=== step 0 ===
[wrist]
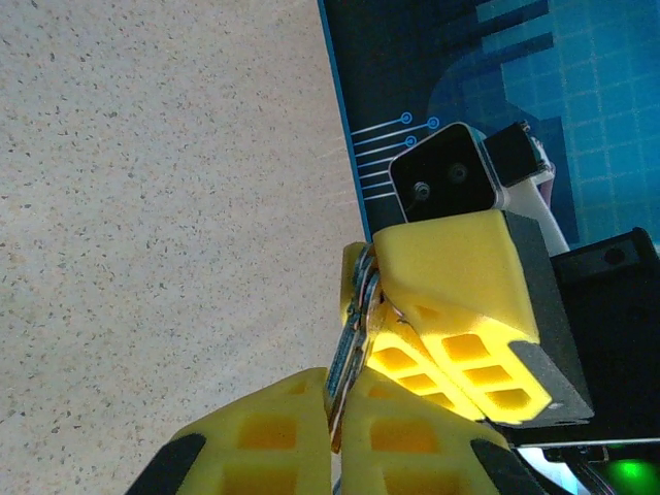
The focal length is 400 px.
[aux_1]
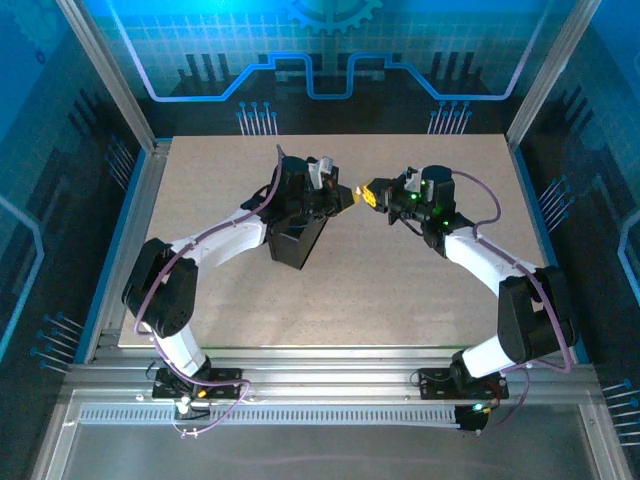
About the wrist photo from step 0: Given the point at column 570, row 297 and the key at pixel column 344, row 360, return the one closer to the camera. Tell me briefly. That would be the key at pixel column 344, row 360.
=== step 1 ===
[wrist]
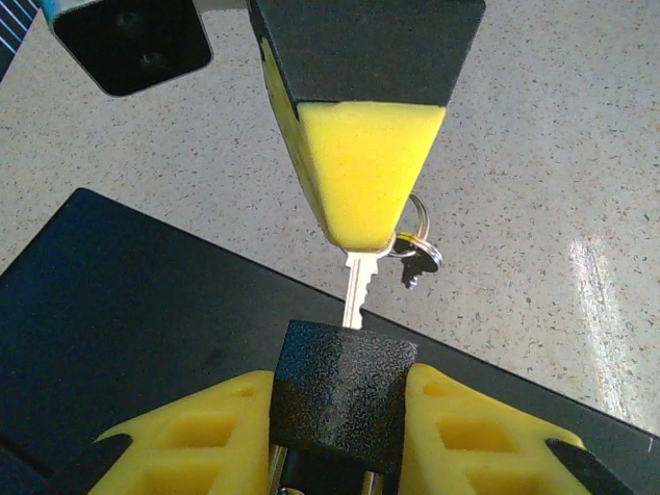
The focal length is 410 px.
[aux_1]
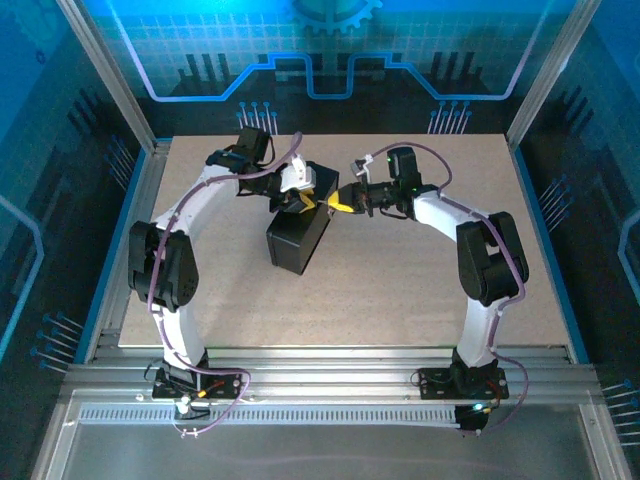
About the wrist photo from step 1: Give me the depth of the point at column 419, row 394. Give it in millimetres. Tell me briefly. 77mm.
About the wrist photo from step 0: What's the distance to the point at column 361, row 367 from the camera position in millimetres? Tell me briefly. Its depth is about 86mm.
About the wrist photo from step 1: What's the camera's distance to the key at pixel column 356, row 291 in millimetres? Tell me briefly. Estimated at 104mm.
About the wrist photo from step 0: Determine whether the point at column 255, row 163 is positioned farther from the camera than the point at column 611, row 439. yes
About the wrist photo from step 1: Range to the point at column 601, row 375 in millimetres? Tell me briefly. The camera is 251mm from the point at column 601, row 375.
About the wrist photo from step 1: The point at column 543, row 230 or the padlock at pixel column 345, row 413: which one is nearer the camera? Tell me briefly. The closer one is the padlock at pixel column 345, row 413.
